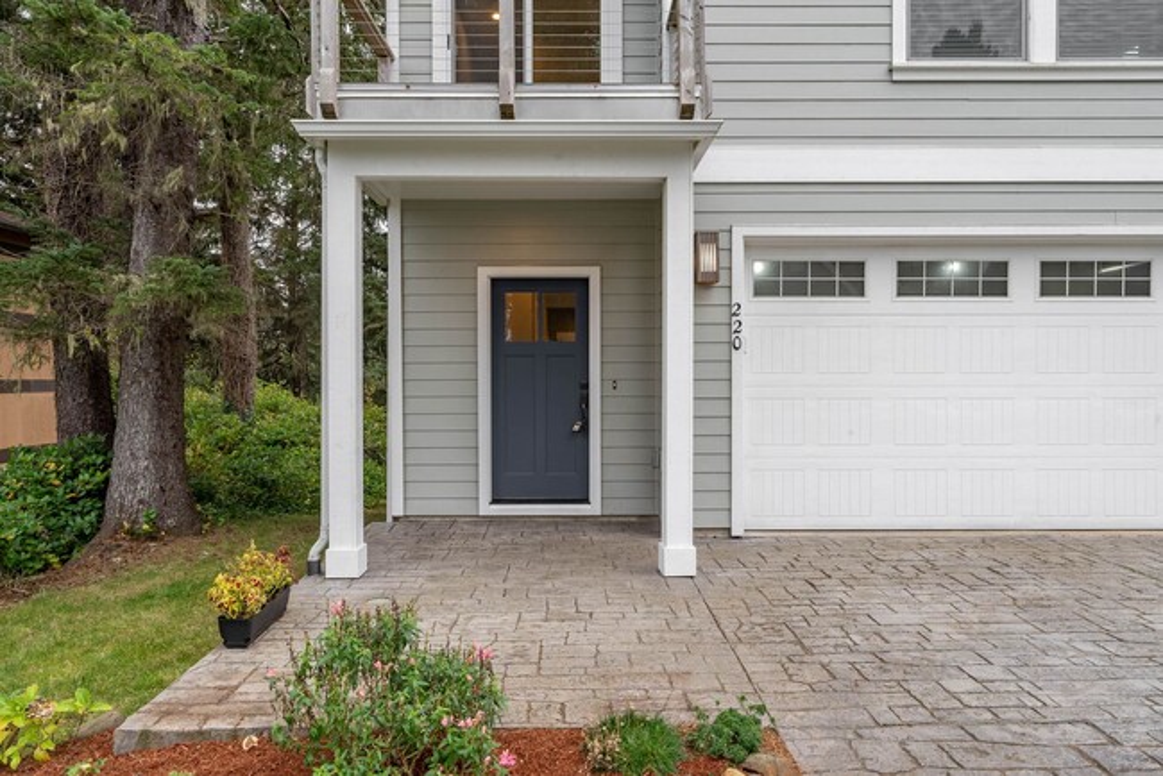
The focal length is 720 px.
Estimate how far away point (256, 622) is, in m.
3.377
